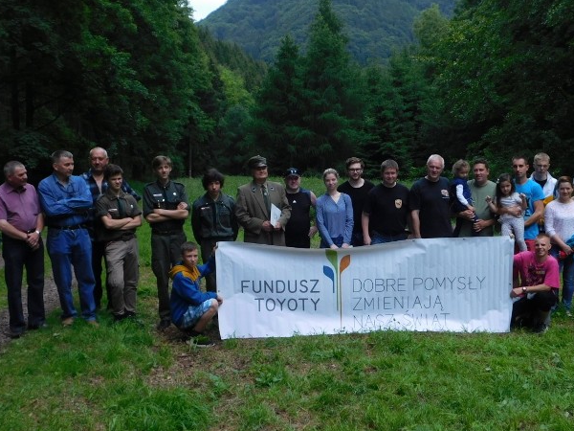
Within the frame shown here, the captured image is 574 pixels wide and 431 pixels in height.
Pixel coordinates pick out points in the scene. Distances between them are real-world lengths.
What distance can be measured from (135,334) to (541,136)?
17.3 m

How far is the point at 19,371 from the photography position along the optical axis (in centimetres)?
539

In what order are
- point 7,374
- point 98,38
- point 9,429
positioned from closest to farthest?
point 9,429
point 7,374
point 98,38

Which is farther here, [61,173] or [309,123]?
[309,123]

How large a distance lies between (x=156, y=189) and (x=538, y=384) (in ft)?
15.3

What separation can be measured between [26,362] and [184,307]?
1.67 meters

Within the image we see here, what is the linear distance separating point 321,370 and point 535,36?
17244mm

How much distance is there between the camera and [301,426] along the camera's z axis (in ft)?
14.3

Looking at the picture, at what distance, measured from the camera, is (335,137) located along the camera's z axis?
44.1 m

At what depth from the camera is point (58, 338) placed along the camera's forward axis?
6283mm

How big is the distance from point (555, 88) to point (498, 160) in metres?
3.96

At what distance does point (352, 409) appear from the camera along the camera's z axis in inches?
178

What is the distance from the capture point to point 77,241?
659cm

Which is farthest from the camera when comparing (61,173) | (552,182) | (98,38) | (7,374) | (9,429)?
(98,38)

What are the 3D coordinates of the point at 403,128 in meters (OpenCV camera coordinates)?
(9.60, -7.15, 44.68)

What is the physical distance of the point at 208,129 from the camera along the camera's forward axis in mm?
49178

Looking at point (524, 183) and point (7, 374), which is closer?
point (7, 374)

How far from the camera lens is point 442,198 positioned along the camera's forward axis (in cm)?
701

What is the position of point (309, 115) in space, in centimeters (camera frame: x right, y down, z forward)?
(185, -813, 4423)

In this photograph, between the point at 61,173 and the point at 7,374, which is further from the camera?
the point at 61,173

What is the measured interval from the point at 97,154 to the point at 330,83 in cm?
3970

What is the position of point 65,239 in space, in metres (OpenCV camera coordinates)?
(-2.61, 0.29, 6.53)

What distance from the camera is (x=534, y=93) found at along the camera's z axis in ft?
59.5
